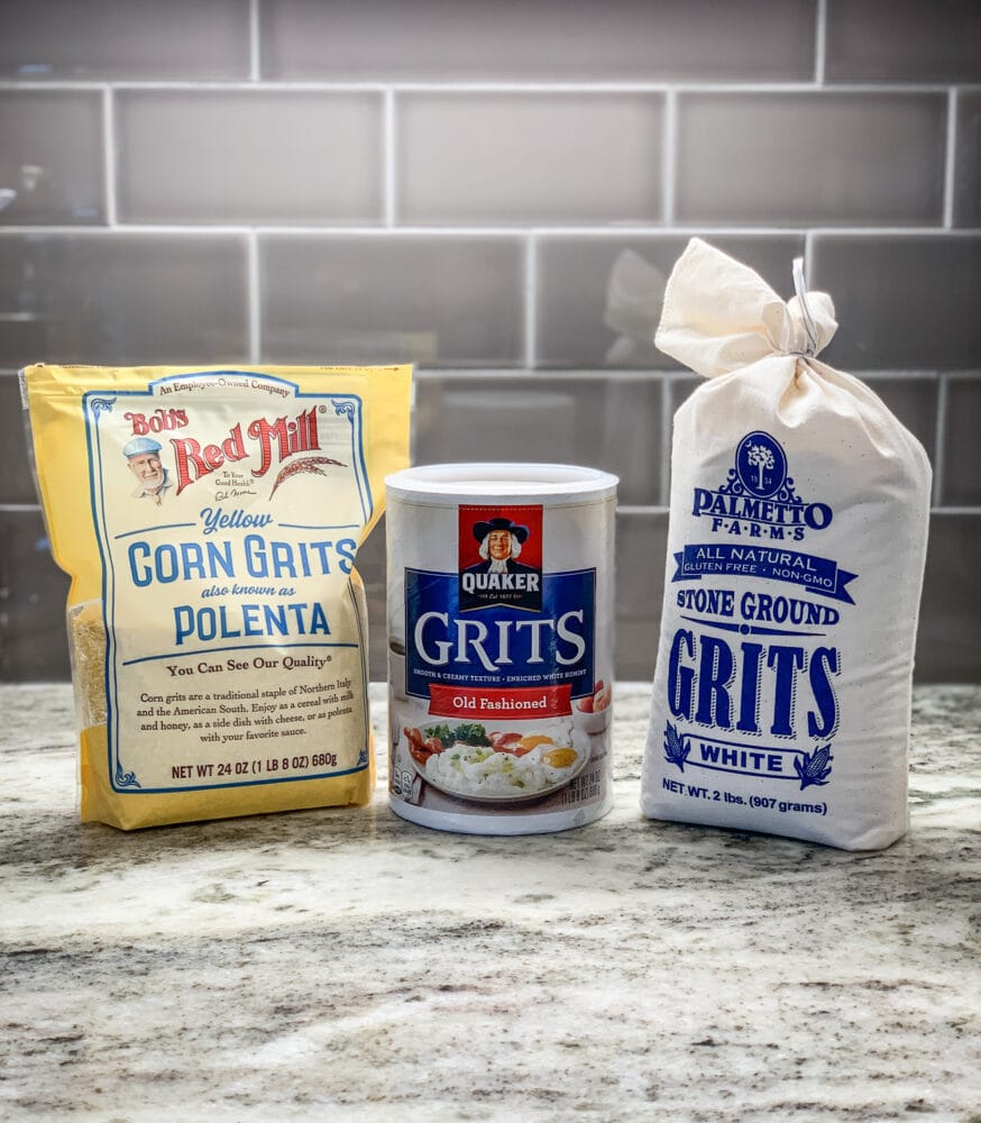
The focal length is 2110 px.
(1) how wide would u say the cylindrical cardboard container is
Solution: 98 mm
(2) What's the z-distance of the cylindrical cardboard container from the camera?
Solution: 917 mm
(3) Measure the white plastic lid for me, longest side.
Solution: 107 mm
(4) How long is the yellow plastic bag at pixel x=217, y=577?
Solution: 203 mm
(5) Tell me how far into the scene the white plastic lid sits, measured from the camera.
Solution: 979 mm
